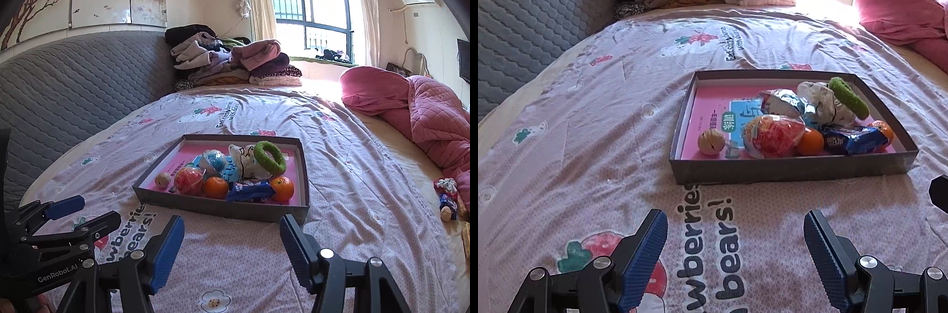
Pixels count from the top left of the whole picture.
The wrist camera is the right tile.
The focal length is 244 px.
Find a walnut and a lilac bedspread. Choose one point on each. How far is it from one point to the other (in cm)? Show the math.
Walnut: at (711, 143), depth ≈ 27.2 cm
Lilac bedspread: at (583, 156), depth ≈ 28.1 cm
Offset in the image plane ≈ 17.8 cm
Depth offset = 28.1 - 27.2 = 0.9 cm
Total distance = sqrt(offset in the image plane^2 + depth offset^2) = sqrt(17.8^2 + 0.9^2) = 17.8 cm
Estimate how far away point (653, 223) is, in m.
0.102
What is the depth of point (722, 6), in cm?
106.3
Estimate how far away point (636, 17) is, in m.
0.954
